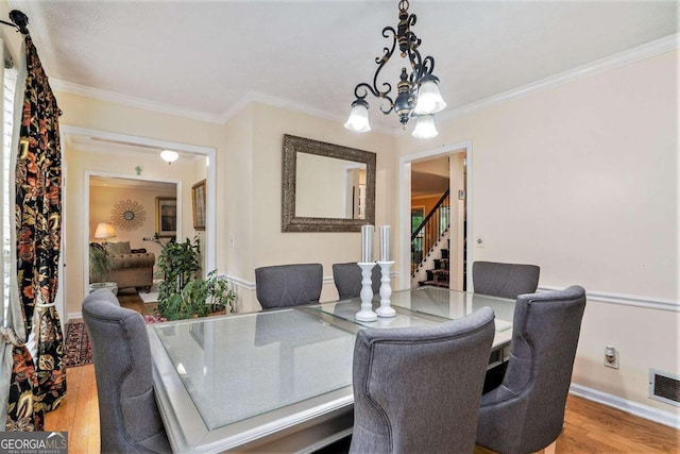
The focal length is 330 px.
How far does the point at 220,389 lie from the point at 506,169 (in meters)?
2.93

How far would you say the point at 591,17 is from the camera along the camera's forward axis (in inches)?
76.2

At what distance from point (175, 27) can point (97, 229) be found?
267 inches

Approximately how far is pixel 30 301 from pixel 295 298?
1.46m

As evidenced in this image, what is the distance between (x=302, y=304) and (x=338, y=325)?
72 cm

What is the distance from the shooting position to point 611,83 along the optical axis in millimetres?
2420

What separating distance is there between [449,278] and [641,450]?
341 cm

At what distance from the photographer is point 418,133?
1912 millimetres

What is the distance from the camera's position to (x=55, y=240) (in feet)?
7.50

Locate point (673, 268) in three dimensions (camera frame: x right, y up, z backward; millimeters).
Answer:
(2173, -270, -2148)

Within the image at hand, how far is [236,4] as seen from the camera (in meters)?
1.83

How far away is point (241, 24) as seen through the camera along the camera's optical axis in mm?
2014

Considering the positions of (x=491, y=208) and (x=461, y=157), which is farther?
(x=461, y=157)

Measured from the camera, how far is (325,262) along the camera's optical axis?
3.54 metres

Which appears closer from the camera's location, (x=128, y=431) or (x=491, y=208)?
(x=128, y=431)

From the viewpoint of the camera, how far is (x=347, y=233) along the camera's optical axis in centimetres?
372

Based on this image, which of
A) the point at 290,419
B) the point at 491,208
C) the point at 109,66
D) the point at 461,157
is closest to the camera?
the point at 290,419

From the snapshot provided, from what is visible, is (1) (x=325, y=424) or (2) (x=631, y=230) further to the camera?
(2) (x=631, y=230)

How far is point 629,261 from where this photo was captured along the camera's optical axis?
7.61ft

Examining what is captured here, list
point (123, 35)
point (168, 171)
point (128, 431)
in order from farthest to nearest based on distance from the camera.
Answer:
point (168, 171)
point (123, 35)
point (128, 431)

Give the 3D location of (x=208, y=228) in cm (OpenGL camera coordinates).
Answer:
(-147, -1, -370)

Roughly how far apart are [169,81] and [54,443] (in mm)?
2553

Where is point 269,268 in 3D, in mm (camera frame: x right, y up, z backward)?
(-486, -285, -2264)
